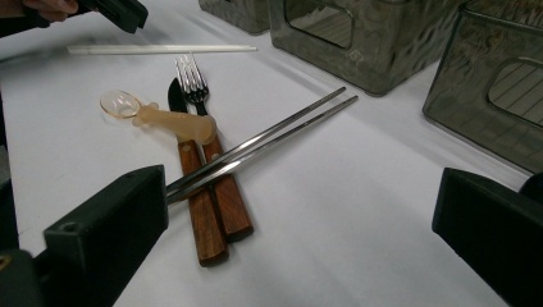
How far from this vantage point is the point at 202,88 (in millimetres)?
263

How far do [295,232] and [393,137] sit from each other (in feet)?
0.332

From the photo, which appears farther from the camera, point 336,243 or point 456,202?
point 336,243

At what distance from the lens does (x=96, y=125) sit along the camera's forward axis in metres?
0.249

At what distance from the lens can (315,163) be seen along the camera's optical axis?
0.190m

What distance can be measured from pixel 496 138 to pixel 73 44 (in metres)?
0.492

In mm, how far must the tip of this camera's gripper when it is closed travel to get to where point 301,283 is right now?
64

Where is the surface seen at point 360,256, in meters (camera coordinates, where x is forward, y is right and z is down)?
(0.143, 0.046, 0.053)

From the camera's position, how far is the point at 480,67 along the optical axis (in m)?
0.159

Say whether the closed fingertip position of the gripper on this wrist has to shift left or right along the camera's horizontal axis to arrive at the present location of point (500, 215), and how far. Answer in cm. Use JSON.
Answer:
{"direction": "right", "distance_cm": 4.8}

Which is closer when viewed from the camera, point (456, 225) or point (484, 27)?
point (456, 225)

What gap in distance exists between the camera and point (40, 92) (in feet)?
0.990

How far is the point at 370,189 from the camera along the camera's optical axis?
0.170 m

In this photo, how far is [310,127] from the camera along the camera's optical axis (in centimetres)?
21.4

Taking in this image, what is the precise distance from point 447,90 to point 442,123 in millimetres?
26

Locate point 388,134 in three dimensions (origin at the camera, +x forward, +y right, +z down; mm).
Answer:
(201, 85, -13)

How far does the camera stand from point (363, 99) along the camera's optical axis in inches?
9.08

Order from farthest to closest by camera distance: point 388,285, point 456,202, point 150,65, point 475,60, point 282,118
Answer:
point 150,65 → point 282,118 → point 475,60 → point 388,285 → point 456,202

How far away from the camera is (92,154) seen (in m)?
0.223

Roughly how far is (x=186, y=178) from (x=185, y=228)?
3.0 centimetres

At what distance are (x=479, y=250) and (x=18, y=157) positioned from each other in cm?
31.0

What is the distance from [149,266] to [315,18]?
0.315m

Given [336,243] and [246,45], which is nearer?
[336,243]

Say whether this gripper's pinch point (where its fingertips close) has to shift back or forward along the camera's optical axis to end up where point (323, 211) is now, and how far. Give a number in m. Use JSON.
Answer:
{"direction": "forward", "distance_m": 0.052}

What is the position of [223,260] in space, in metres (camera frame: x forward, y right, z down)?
(0.151, -0.026, 0.058)

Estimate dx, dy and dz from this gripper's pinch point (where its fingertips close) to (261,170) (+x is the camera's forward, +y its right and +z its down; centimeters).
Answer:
(7.9, -1.5, 0.5)

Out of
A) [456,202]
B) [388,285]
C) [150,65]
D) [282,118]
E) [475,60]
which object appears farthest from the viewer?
[150,65]
